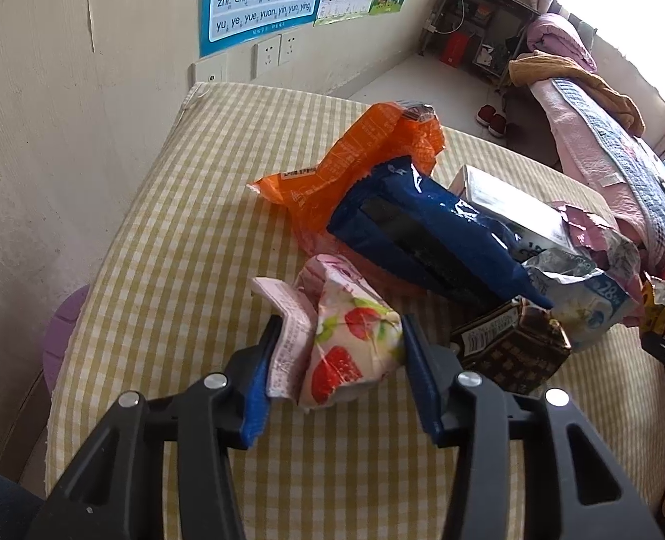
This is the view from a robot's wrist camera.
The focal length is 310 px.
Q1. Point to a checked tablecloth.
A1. (188, 232)

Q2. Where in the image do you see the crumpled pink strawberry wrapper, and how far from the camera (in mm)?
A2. (346, 346), 99 mm

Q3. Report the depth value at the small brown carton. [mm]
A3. 116

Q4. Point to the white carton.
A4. (505, 203)

